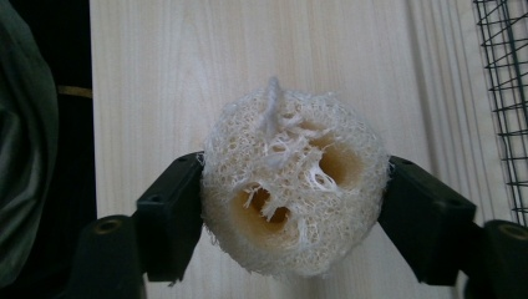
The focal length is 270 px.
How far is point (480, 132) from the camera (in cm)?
15.3
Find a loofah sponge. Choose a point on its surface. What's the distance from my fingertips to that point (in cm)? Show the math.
Where the fingertips would meet: at (284, 165), depth ≈ 11.2 cm
Loofah sponge: at (295, 171), depth ≈ 7.6 cm
Ahead = object depth - fingertip depth = 7.6 - 11.2 = -3.6 cm
Right of the fingertips ≈ 0.0 cm
Down from the fingertips ≈ 0.0 cm
Total distance = sqrt(ahead^2 + right^2 + down^2) = sqrt((-3.6)^2 + 0.0^2 + 0.0^2) = 3.6 cm
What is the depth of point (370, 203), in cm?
8.0
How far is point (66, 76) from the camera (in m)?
0.296
